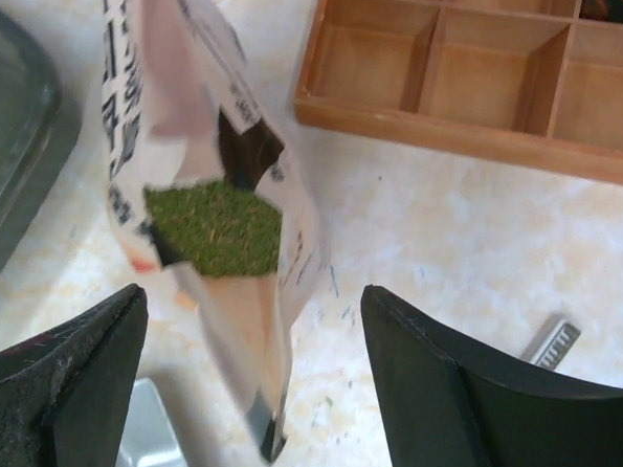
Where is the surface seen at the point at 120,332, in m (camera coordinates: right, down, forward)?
(-0.051, 0.026, 0.116)

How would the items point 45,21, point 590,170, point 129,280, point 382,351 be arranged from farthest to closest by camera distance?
point 45,21 → point 129,280 → point 590,170 → point 382,351

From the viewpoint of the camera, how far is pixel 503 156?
34.6cm

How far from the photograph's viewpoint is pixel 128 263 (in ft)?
1.203

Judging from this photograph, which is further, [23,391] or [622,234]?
[622,234]

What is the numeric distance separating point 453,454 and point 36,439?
0.239 feet

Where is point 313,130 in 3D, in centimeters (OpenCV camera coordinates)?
(0.1, -8.4, 37.1)

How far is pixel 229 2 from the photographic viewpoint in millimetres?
388

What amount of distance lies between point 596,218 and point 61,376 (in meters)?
0.372

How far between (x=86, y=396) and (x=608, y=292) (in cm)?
36.2

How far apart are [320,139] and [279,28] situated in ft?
0.344

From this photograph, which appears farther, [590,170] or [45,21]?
[45,21]

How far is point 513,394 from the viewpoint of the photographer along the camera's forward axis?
65 millimetres

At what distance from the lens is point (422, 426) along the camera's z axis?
9.8cm

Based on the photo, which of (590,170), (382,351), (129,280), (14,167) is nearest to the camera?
(382,351)

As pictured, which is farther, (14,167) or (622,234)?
(622,234)

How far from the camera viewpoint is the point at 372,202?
361 millimetres

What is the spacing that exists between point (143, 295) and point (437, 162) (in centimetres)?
27.6

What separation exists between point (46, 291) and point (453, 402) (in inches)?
15.10

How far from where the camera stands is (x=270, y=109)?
1.231 feet

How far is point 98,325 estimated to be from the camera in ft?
0.335

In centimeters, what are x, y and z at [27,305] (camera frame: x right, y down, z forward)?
(-24.6, 6.2, 36.9)

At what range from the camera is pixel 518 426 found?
6.3 centimetres
